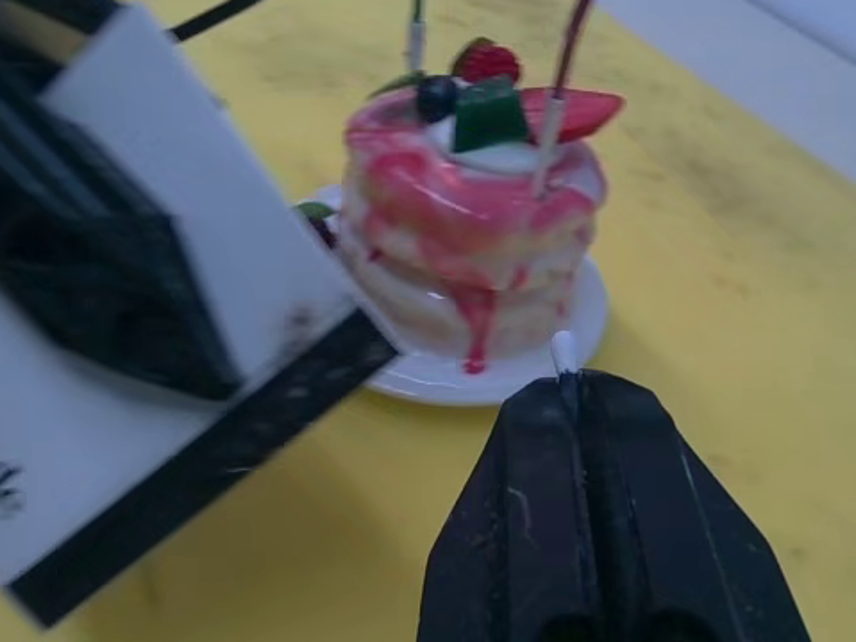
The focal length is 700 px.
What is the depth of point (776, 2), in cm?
71.6
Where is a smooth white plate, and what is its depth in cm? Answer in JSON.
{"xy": [431, 380], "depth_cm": 21.9}
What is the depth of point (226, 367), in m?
0.12
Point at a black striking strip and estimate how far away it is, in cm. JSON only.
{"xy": [352, 353], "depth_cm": 11.7}
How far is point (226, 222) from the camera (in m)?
0.12
